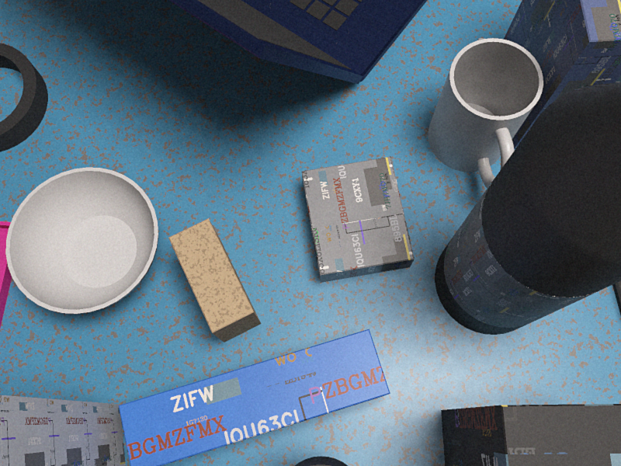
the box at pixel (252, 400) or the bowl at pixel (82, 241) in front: The box.
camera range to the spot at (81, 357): 49 cm.
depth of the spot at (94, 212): 52 cm.
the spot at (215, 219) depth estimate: 52 cm.
